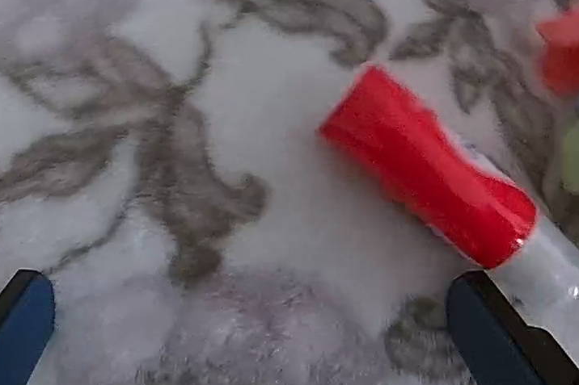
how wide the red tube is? 1.8 cm
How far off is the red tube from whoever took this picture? 9.8 cm
